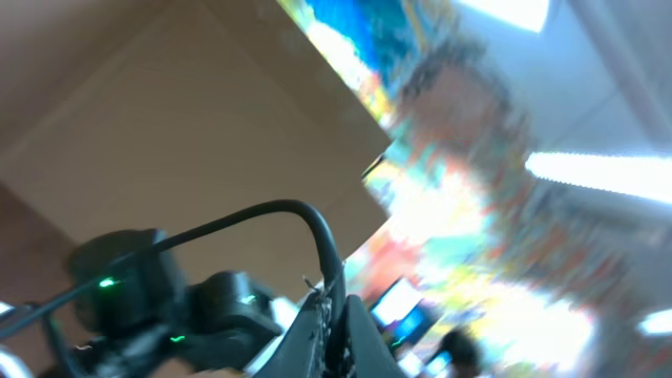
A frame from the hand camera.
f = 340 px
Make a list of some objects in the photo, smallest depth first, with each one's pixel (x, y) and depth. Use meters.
1. beige partition panel: [214, 109]; 0.857 m
2. fluorescent ceiling light: [645, 177]; 2.272 m
3. colorful wall mural: [467, 224]; 2.666 m

